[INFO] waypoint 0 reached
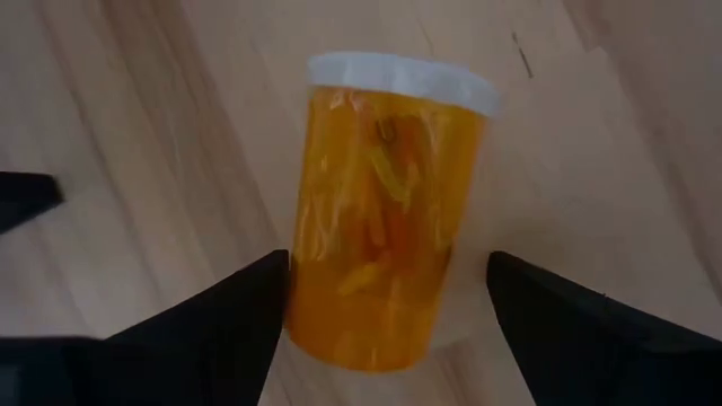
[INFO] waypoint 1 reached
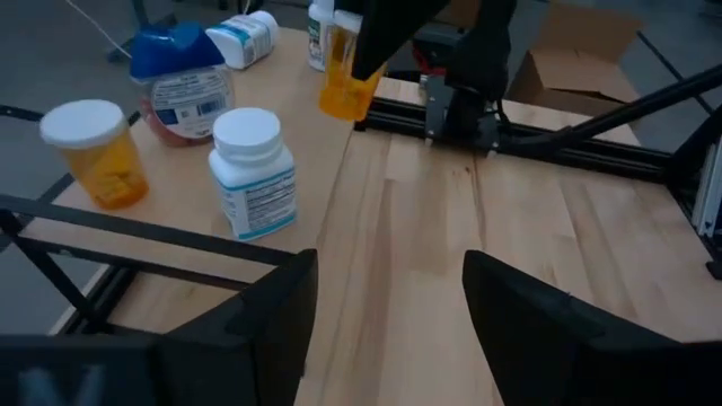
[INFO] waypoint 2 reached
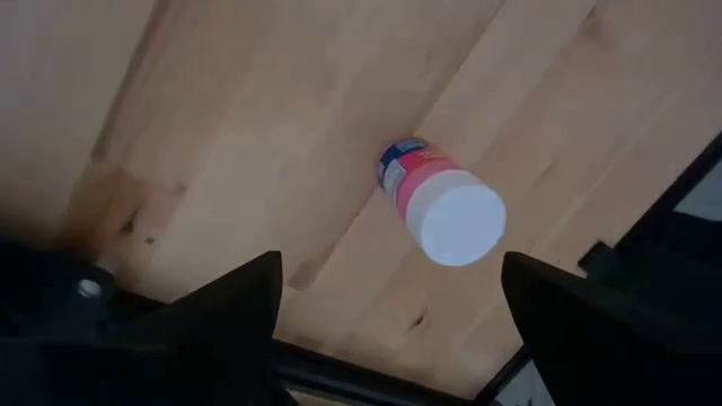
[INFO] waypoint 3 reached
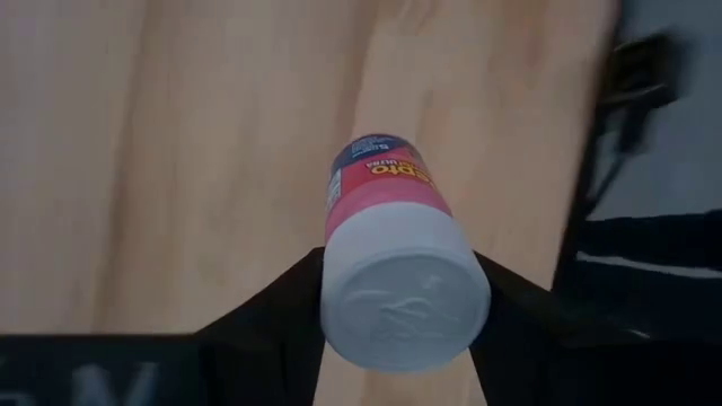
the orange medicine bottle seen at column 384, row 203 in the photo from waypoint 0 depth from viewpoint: 3.3 in
